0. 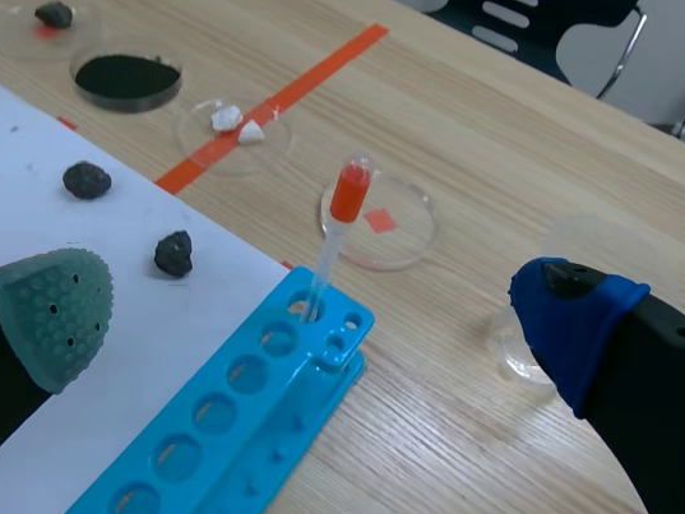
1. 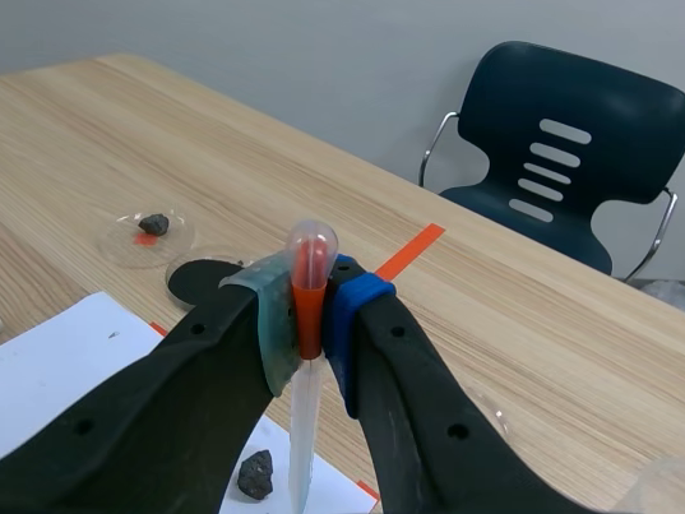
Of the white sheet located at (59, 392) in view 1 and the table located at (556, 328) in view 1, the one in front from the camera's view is the white sheet.
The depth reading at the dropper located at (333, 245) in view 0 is twenty-one centimetres.
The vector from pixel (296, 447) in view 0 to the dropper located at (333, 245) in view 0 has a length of twelve centimetres.
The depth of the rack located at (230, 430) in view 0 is twenty-one centimetres.
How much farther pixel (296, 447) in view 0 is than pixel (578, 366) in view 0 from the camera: seventeen centimetres.
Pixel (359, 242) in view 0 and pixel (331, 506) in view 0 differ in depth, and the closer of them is pixel (331, 506) in view 0.
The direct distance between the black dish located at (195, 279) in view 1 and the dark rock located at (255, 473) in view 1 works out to twenty-one centimetres.
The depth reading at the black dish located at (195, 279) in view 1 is forty-seven centimetres.
